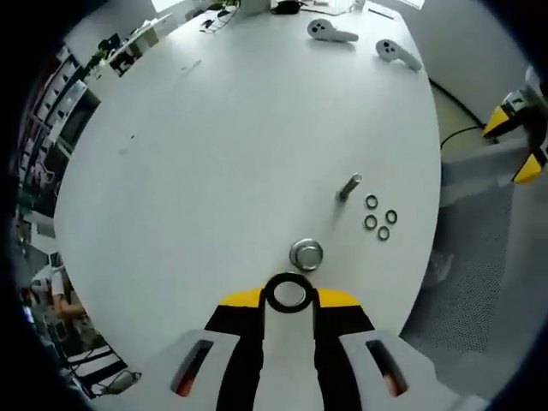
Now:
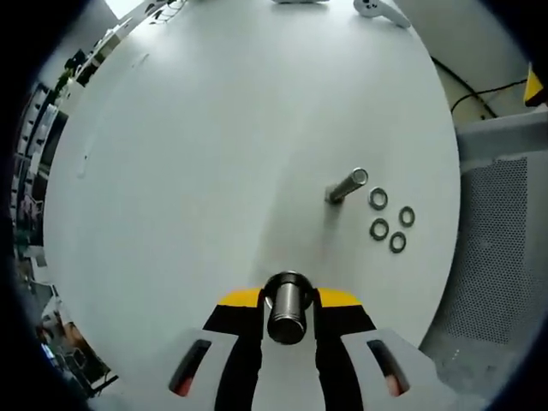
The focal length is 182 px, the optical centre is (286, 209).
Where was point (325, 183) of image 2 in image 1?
[336, 187]
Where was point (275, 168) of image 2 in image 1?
[304, 173]
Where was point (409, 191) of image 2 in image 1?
[395, 196]
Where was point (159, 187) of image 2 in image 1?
[215, 174]
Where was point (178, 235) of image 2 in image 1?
[227, 209]
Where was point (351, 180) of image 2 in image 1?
[352, 180]
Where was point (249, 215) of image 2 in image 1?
[284, 201]
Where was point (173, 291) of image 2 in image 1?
[211, 253]
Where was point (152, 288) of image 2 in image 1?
[191, 250]
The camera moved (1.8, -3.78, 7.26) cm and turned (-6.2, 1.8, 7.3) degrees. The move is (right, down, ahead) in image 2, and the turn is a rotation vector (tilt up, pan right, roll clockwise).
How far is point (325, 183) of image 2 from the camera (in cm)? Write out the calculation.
Match in image 1: (336, 187)
Lens distortion: small
Corrected for the turn = (336, 187) rotated by (6.2, -1.8, -7.3) degrees = (326, 161)
Parallax in y = 161 - 183 = -22 px
Pixels from centre = 161 - 209 = -48 px
Depth = (focal length * move down - pixels from centre * move ahead) / parallax = (182 * (-3.78) - (-48) * 7.26) / (-22) = (-687.96 - (-348.48)) / (-22) = -339.48 / (-22) = 15.4 cm
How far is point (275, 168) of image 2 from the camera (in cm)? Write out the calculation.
Match in image 1: (304, 173)
Lens distortion: small
Corrected for the turn = (304, 173) rotated by (6.2, -1.8, -7.3) degrees = (293, 150)
Parallax in x = 293 - 275 = 18 px
Pixels from centre = 293 - 286 = 7 px
Depth = (focal length * move right - pixels from centre * move ahead) / parallax = (182 * 1.8 - 7 * 7.26) / 18 = (327.6 - 50.82) / 18 = 276.78 / 18 = 15.4 cm
